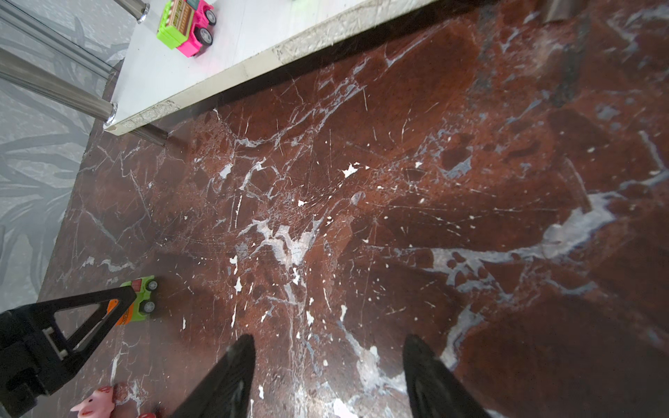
Relative to the camera, the spot at pixel 127,318 sits at a depth of 25.6cm.
Relative to the camera, the spot at pixel 116,347 sits at a depth of 30.1cm.
Relative to the camera, the spot at pixel 472,165 sits at a depth of 14.7cm.
Relative to the camera, the spot at pixel 573,235 sits at a depth of 11.7cm.
Relative to the camera, the spot at pixel 458,112 sits at a depth of 15.9cm.
